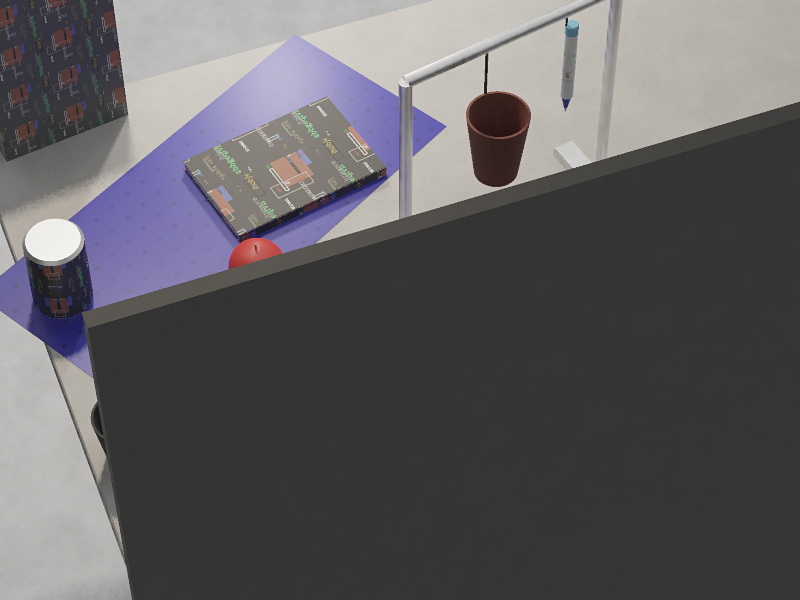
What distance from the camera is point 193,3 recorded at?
4.43 metres

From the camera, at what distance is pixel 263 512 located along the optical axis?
98.18 inches

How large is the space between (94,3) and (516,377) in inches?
30.68

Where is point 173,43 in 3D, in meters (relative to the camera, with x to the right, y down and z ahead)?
(-0.428, -0.484, 4.365)

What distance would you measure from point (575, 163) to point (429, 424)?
1.995 feet

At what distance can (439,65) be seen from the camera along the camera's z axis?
2597mm

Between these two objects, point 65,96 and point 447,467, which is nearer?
point 447,467

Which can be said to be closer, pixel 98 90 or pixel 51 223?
pixel 51 223

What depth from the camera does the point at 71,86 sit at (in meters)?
2.95

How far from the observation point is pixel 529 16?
3.16m

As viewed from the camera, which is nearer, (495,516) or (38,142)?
(495,516)

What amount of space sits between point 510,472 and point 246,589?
32.6 cm

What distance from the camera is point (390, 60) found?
3.10 m

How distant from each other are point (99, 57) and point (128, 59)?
1.41m

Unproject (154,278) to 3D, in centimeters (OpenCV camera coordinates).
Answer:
(-30.4, -2.7, 286.7)

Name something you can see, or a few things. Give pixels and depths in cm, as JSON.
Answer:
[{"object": "can", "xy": [58, 268], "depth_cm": 274.8}, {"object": "cup", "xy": [497, 136], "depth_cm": 273.2}]

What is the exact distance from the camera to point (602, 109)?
2835 mm

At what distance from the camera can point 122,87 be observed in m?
3.00
